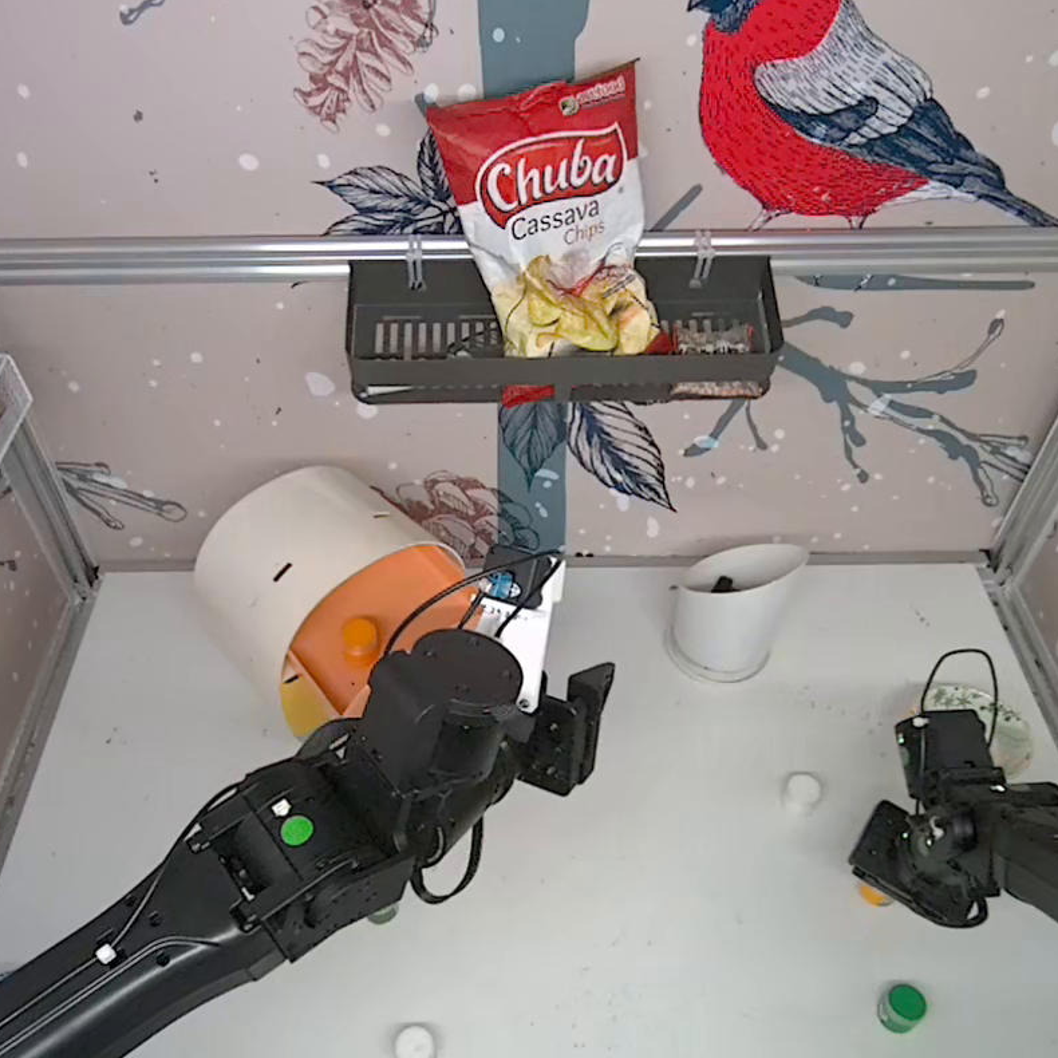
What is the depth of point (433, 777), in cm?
47.7
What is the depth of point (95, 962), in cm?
42.3
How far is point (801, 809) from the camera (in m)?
0.993
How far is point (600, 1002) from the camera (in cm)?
87.6
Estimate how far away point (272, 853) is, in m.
0.454
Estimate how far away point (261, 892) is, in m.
0.444
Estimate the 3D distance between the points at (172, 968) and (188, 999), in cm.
1.8
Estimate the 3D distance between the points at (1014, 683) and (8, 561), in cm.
116.0
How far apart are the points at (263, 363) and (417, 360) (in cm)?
22.8
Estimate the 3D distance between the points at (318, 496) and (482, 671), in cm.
54.5
